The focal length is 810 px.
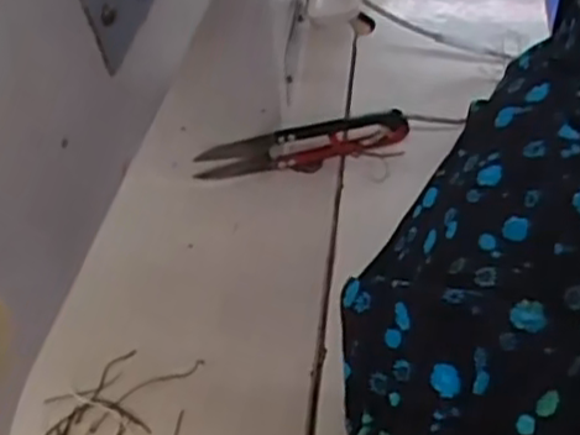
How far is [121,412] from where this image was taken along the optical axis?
12.37 inches

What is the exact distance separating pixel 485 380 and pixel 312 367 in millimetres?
99

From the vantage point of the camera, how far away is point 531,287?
0.901 ft

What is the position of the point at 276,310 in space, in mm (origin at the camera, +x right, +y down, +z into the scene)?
(-6, 40, 350)

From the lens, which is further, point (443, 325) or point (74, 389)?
point (74, 389)

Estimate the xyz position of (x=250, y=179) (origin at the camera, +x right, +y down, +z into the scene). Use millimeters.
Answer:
(-19, -18, 393)

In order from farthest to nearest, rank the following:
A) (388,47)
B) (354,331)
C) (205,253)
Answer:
(388,47)
(205,253)
(354,331)

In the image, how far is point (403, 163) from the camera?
1.343 feet

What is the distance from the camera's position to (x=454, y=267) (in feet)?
0.943

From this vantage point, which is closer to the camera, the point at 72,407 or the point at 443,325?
the point at 443,325

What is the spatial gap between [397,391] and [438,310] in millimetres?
29

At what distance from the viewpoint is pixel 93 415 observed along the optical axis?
31.2cm

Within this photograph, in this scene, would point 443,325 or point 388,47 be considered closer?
point 443,325

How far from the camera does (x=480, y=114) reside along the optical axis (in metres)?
0.347

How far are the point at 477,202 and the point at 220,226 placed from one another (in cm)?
12.5

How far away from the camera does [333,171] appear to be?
0.398m

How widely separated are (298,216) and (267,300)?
1.86 inches

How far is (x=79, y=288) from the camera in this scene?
13.85 inches

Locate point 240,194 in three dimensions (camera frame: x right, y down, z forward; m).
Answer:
(-0.023, -0.011, 0.387)

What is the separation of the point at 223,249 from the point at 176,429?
0.295ft

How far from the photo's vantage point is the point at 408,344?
0.262m

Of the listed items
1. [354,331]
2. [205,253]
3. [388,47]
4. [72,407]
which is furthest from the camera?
[388,47]
